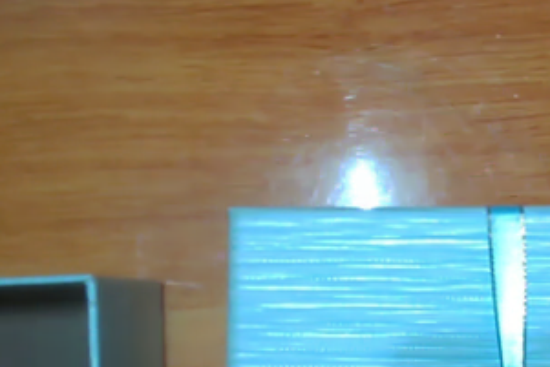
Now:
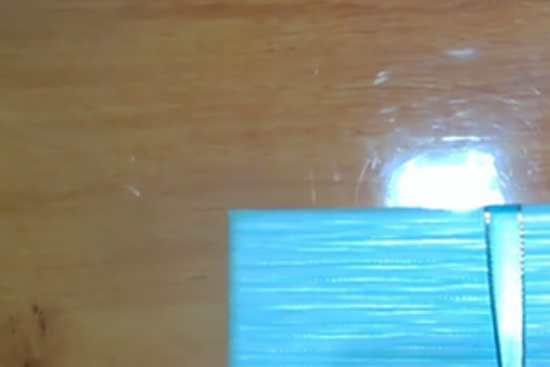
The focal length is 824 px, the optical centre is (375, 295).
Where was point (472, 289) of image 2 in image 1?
moved
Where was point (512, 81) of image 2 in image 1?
[14, 124]
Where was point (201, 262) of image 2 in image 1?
out of view
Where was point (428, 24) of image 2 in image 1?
out of view
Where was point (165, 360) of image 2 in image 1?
out of view
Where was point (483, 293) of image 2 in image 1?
moved
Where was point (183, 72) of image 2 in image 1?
out of view
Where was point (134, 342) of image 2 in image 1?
out of view
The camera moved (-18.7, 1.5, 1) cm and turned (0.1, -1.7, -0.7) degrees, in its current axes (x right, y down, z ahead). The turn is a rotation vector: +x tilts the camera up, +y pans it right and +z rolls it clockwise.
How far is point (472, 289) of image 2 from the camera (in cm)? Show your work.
Same point in image 1: it moved, so can't triangulate
Estimated depth ≈ 19.9 cm
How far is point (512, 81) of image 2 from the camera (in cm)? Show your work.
Same point in image 1: (14, 124)
Lens distortion: small
With the camera's turn undone = (14, 124) rotated by (-0.1, 1.7, 0.7) degrees = (45, 123)
Shift in x = 45 - 512 = -467 px
Pixels from centre = 45 - 375 = -330 px
Depth = (focal length * move right - pixels from centre * move ahead) / shift = (824 * (-18.7) - (-330) * 1) / (-467) = (-15408.8 - (-330)) / (-467) = -15078.8 / (-467) = 32.3 cm
